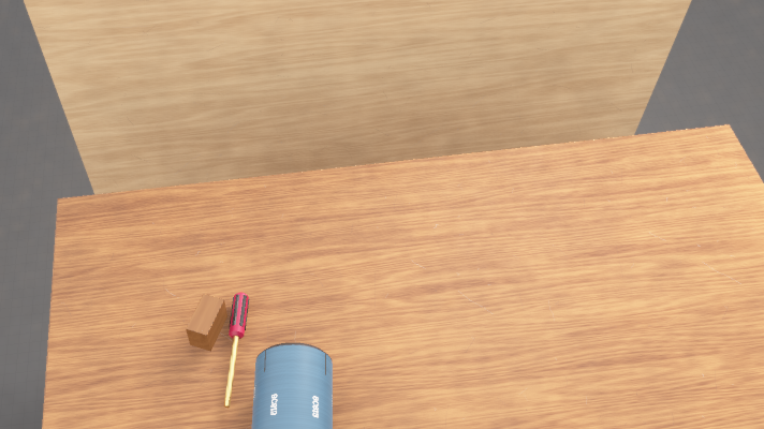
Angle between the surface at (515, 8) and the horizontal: 90°
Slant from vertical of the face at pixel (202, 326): 89°
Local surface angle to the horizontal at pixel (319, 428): 44°
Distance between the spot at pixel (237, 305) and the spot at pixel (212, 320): 3.9 centimetres
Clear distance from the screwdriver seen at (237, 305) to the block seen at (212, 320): 0.4 centimetres
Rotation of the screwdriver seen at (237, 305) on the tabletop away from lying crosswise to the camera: 89°
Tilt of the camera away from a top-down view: 38°
